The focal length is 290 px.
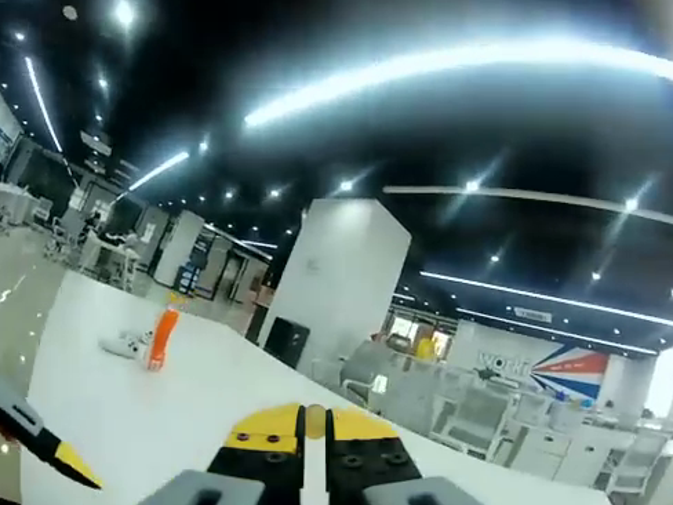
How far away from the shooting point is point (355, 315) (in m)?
3.38

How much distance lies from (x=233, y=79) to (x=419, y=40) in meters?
1.91

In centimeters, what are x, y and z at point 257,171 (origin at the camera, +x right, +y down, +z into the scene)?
(-120.3, -125.6, 424.7)

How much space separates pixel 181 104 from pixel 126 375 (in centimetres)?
372.6

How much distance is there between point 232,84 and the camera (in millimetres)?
2603

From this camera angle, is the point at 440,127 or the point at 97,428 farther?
the point at 440,127

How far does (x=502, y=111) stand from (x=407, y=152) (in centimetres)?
116.0

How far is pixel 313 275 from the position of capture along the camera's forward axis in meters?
3.49

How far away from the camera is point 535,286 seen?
4.33 m

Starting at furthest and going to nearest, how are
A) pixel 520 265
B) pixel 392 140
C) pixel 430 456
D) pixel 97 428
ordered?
pixel 520 265, pixel 392 140, pixel 430 456, pixel 97 428

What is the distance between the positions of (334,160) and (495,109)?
79.29 inches

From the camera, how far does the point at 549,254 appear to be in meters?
3.35

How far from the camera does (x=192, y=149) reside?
13.452 ft

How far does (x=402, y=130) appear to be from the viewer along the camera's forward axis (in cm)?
259.9

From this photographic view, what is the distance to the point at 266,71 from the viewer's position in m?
2.33

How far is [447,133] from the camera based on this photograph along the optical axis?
2403 mm

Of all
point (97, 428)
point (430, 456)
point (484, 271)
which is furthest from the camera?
point (484, 271)

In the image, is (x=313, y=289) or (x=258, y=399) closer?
(x=258, y=399)

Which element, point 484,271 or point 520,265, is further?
point 484,271

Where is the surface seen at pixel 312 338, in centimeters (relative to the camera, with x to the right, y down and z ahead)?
(-25.9, 94.8, 309.7)

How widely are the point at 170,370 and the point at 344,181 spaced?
3.29 metres

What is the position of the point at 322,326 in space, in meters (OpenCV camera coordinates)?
(-0.153, 0.806, 3.108)

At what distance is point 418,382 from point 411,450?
143.8 cm
